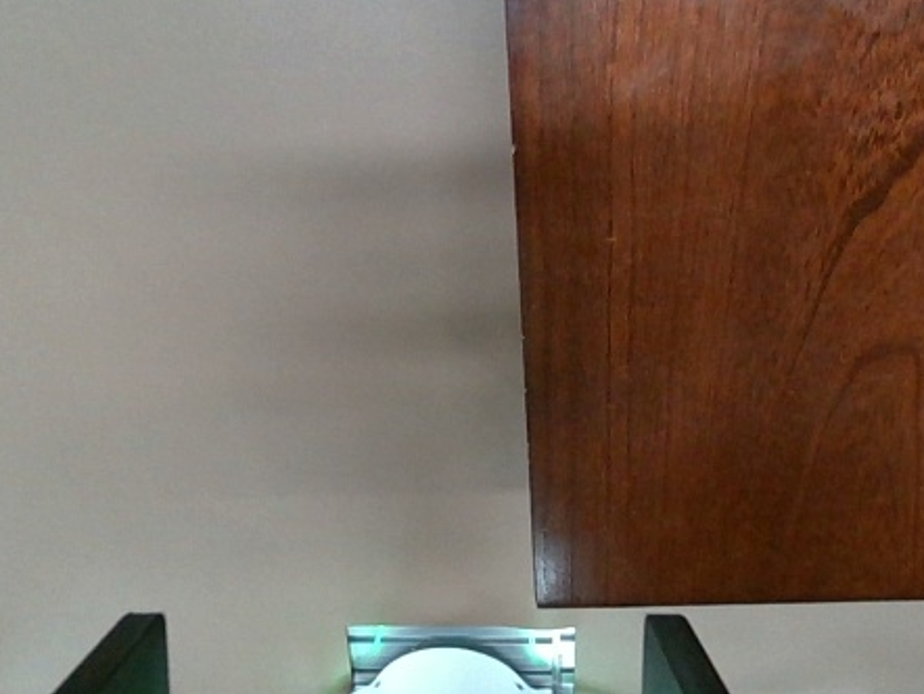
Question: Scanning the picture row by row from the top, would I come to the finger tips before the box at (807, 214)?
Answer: No.

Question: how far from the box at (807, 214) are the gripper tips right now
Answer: 0.23 m.

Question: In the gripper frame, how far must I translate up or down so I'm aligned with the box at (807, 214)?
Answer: Up by 0.09 m.

